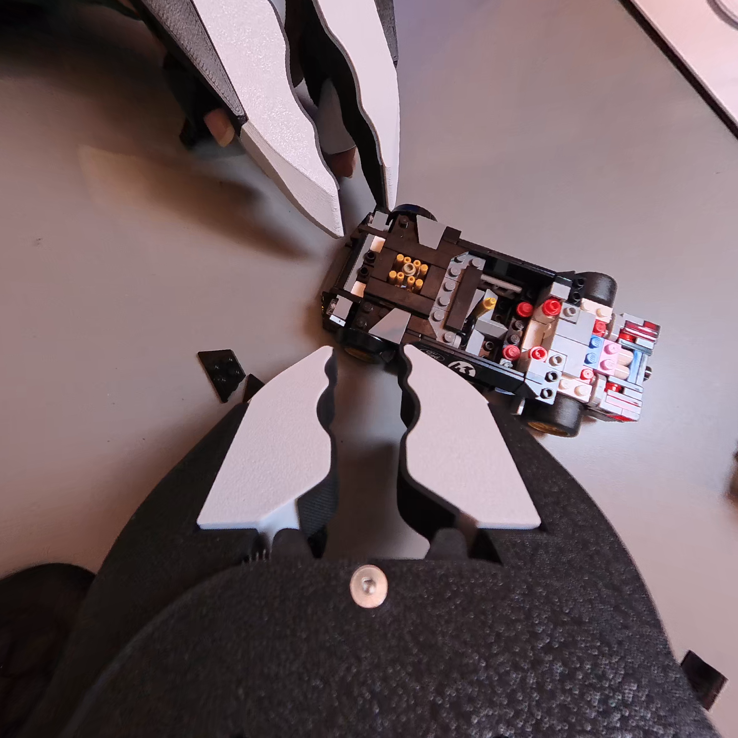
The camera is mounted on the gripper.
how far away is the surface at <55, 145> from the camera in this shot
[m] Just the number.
0.192
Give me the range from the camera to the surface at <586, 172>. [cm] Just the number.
18.8
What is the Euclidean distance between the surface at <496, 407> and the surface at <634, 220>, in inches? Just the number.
7.0
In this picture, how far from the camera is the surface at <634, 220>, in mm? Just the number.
181
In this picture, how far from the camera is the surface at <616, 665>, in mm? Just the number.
42
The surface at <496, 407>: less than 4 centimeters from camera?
No.
